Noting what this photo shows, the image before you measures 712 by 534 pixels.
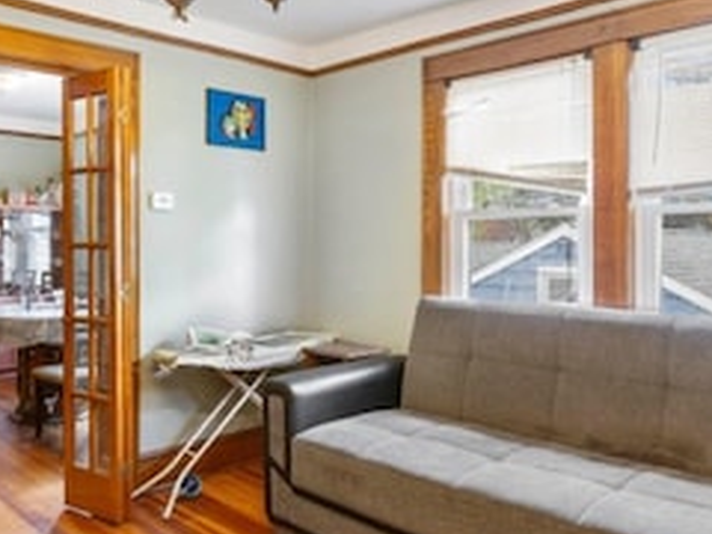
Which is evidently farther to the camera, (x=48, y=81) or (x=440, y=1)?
(x=48, y=81)

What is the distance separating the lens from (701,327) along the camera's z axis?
2.64 metres

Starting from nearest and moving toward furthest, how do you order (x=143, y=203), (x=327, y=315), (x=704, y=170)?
(x=704, y=170), (x=143, y=203), (x=327, y=315)

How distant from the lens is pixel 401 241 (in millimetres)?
3869

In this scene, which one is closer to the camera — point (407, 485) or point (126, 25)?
point (407, 485)

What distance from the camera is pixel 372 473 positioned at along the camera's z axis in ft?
8.09

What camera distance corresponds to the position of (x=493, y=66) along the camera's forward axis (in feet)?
11.4

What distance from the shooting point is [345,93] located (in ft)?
13.7

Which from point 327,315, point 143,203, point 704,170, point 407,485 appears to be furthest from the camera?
point 327,315

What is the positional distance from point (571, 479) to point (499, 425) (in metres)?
0.65

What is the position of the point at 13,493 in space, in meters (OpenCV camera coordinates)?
(-1.78, 1.17, 3.33)

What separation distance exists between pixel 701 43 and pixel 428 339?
1.66 meters

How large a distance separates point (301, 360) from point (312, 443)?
3.81 ft

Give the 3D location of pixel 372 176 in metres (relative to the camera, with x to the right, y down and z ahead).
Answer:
(0.06, -0.52, 4.02)

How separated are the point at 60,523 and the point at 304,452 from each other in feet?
4.10

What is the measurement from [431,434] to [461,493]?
574 mm

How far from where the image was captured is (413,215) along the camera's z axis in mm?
3816

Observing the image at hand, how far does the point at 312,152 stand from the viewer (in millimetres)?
4362

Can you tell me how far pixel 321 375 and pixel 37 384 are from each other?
2558mm

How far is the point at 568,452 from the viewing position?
269 cm

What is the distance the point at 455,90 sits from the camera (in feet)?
12.2

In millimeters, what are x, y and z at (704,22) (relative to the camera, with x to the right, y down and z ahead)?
(1338, -954, 2862)

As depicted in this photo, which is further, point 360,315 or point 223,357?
point 360,315
